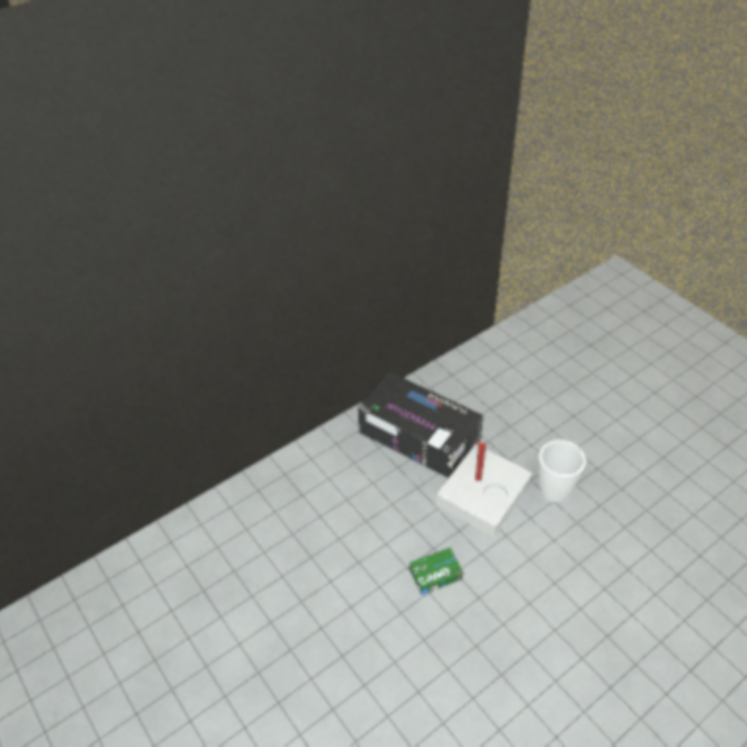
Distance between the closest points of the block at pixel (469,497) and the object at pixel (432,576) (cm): 5.1
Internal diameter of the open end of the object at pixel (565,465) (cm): 5.2
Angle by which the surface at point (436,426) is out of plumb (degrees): 90
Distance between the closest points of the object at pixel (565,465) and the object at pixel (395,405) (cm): 9.5
